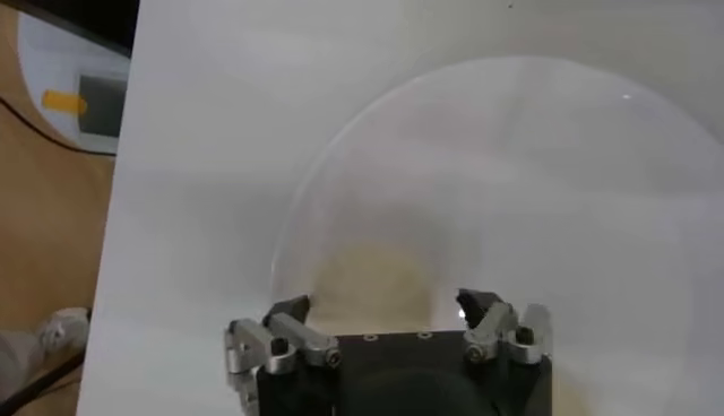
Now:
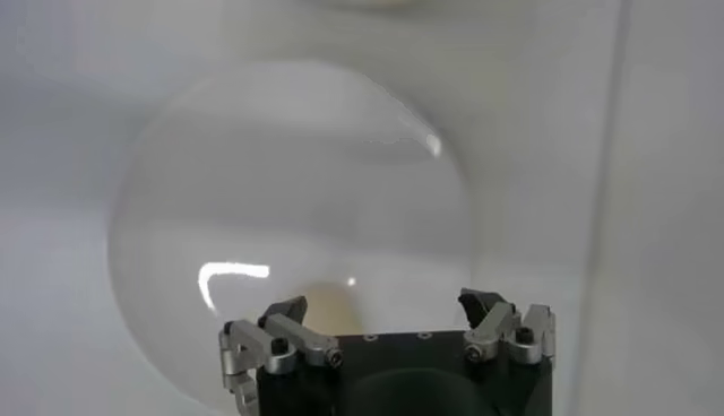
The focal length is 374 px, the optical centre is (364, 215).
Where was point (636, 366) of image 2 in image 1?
out of view
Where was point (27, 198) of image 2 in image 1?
[183, 240]
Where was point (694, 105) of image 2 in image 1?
out of view
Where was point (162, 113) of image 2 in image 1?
[335, 136]
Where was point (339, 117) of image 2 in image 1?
[566, 137]
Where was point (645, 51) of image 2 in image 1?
out of view
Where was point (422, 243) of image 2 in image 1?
[676, 314]
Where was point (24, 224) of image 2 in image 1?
[179, 271]
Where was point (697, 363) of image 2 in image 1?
out of view
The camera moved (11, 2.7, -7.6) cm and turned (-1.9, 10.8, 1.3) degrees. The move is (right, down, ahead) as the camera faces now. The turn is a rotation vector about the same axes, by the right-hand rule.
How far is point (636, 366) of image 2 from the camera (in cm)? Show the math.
Match in image 1: out of view, so can't triangulate
Depth by eye: about 35.1 cm
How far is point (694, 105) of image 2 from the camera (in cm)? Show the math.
Match in image 1: out of view, so can't triangulate
Depth by eye: about 37.4 cm
